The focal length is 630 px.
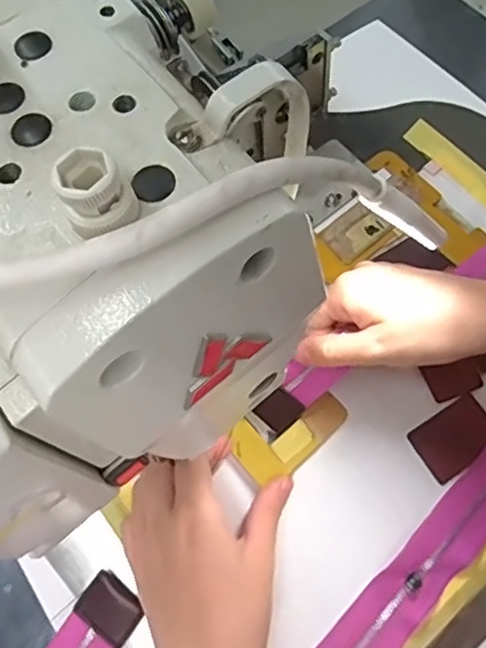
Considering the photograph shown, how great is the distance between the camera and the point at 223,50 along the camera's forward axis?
42.0 centimetres

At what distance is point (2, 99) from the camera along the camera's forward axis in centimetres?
19.6

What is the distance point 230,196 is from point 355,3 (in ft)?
1.566

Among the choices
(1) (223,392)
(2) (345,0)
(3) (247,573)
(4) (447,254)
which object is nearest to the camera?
(1) (223,392)

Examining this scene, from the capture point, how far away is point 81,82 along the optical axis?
0.198 m

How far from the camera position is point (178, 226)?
0.168 meters

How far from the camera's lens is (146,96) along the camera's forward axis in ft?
0.635

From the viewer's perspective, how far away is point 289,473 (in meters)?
0.398

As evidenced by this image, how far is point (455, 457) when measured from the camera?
0.400 metres

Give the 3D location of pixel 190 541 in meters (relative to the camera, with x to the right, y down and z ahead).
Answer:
(-0.026, 0.108, 0.338)

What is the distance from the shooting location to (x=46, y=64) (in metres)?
0.202

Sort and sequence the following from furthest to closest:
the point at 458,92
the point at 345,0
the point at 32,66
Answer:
the point at 345,0, the point at 458,92, the point at 32,66

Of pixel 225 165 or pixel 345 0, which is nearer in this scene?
pixel 225 165

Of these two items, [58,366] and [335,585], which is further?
[335,585]

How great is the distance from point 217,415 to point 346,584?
14.1cm

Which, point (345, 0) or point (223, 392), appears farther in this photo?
point (345, 0)

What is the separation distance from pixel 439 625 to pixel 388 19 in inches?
18.47

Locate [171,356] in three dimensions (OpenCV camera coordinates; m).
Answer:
(-0.022, 0.009, 0.196)

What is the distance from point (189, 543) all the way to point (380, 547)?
0.118 m

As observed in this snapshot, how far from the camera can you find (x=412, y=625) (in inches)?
14.58

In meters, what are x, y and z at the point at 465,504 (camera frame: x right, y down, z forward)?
(0.135, 0.107, 0.392)

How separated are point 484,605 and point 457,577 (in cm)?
2.0

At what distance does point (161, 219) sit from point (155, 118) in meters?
0.043
